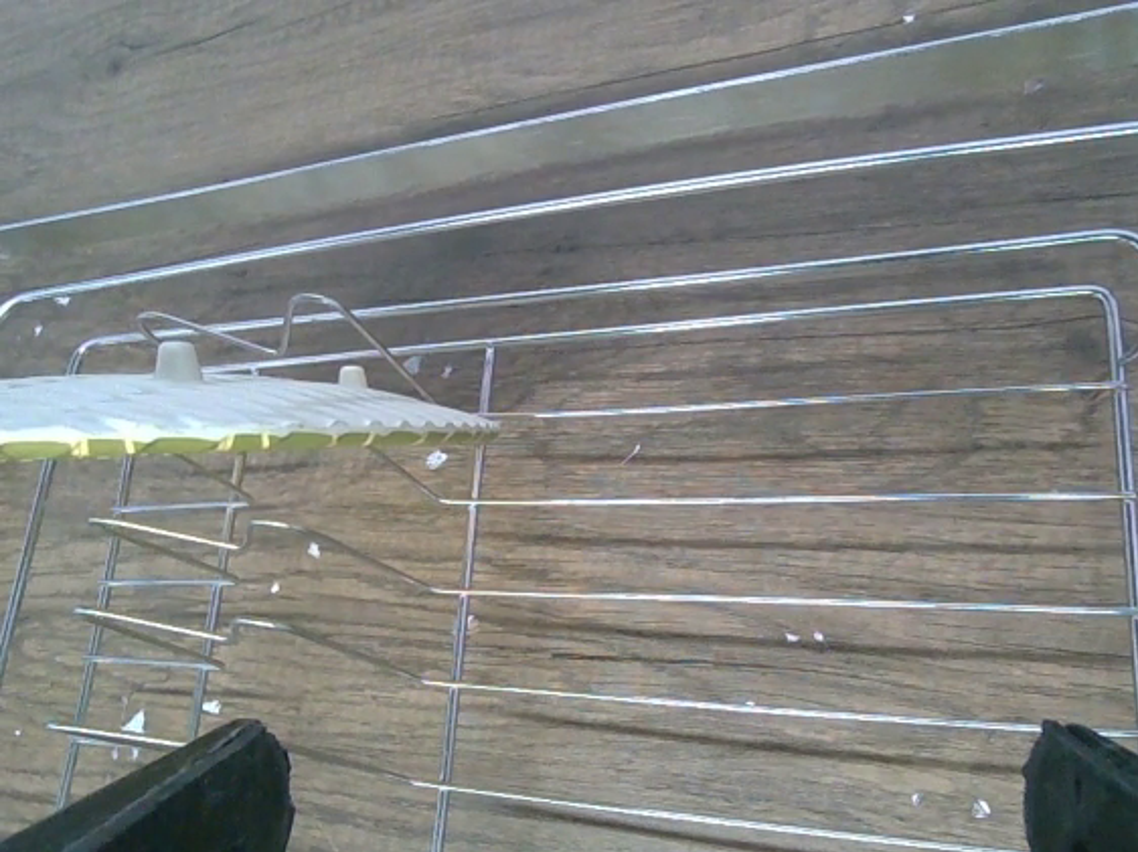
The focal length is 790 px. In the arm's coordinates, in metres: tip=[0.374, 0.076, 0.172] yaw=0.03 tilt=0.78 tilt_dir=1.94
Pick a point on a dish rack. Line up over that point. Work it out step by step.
Dish rack: at (673, 676)
Going straight down, the gripper lands at: (818, 741)
Error right in the image ~ -0.045 m
Error up in the image ~ 0.019 m
Image right, in the arm's axes = (cos(yaw), sin(yaw)) = (cos(0.03), sin(0.03)) = (1.000, 0.030)
Image up, in the arm's axes = (-sin(yaw), cos(yaw)) = (-0.030, 1.000)
Move = error right * image right + error up * image up = -0.045 * (1.000, 0.030) + 0.019 * (-0.030, 1.000) = (-0.046, 0.018) m
Goal = tip + move = (0.374, 0.076) + (-0.046, 0.018) = (0.328, 0.094) m
Distance to move = sqrt((-0.046)**2 + 0.018**2) = 0.049 m
Lined up to begin with (within 0.02 m)? 0.049 >= 0.02, so no
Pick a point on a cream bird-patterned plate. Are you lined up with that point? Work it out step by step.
Cream bird-patterned plate: at (177, 409)
Going straight down, the gripper lands at: (818, 741)
Error right in the image ~ -0.100 m
Error up in the image ~ 0.062 m
Image right, in the arm's axes = (cos(yaw), sin(yaw)) = (cos(0.03), sin(0.03)) = (1.000, 0.030)
Image up, in the arm's axes = (-sin(yaw), cos(yaw)) = (-0.030, 1.000)
Move = error right * image right + error up * image up = -0.100 * (1.000, 0.030) + 0.062 * (-0.030, 1.000) = (-0.102, 0.059) m
Goal = tip + move = (0.374, 0.076) + (-0.102, 0.059) = (0.272, 0.135) m
Distance to move = sqrt((-0.102)**2 + 0.059**2) = 0.118 m
Lined up (within 0.02 m)? 0.118 >= 0.02, so no
